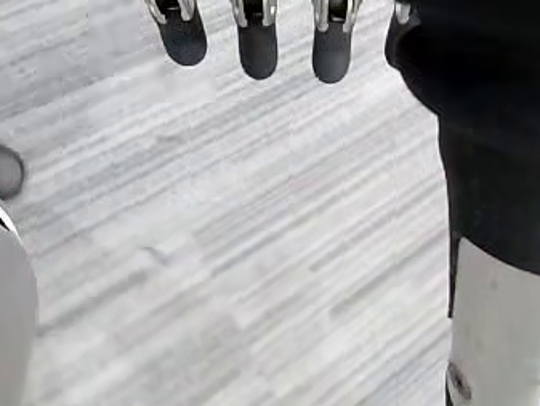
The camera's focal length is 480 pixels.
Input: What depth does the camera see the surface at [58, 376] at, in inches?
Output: 21.1 inches.
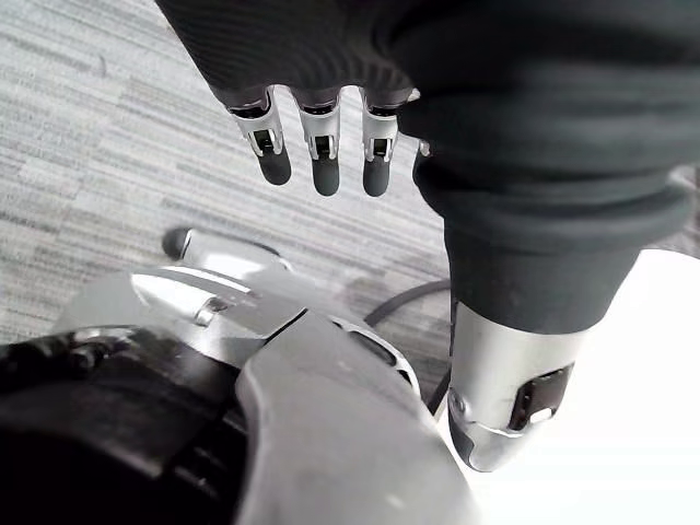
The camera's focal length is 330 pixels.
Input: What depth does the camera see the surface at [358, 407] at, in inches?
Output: 3.9 inches.
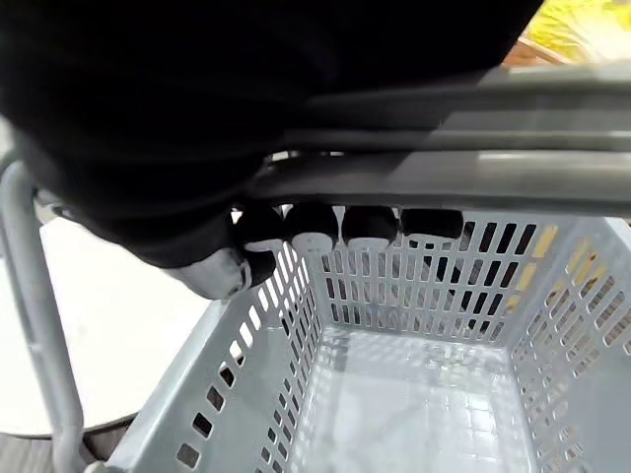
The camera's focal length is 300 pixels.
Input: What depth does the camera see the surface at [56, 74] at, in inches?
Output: 1.7 inches.
